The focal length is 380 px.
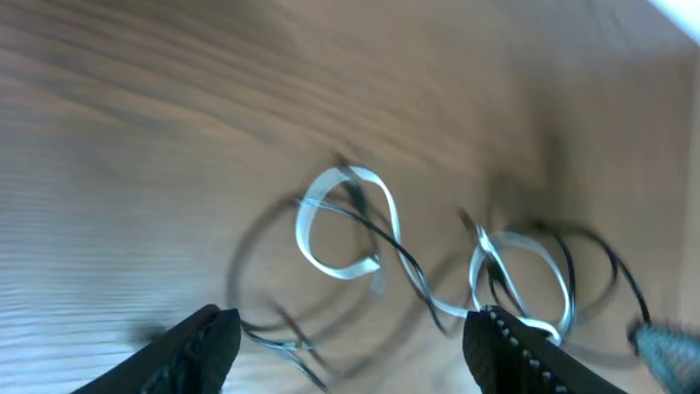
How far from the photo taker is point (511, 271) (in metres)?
0.462

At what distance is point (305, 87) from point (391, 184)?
11.7 centimetres

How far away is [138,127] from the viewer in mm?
241

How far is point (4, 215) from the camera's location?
0.684 ft

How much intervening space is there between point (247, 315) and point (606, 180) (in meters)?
0.578

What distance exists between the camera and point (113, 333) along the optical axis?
0.239 metres

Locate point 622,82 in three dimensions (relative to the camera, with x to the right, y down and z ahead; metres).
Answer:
(0.442, -0.185, 0.606)

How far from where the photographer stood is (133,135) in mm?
240

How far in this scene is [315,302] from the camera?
0.317 m

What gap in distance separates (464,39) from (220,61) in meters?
0.259

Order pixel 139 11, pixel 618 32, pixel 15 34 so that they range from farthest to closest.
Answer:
1. pixel 618 32
2. pixel 139 11
3. pixel 15 34

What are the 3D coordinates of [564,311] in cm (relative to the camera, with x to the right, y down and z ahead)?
(30.2, 16.1, 53.6)

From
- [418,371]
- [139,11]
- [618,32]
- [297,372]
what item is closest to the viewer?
[139,11]

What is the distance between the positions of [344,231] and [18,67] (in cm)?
23.6

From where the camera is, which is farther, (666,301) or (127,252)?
(666,301)

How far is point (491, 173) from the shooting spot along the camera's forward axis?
0.433m

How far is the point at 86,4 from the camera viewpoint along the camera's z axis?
0.223 m

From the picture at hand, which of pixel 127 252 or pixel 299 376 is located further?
pixel 299 376

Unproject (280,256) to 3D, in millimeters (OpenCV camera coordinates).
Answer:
(-54, 46, 298)

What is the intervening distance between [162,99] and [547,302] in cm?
51.3

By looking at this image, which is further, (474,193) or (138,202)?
(474,193)

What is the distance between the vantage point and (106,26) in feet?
0.750

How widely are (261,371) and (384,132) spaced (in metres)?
0.223
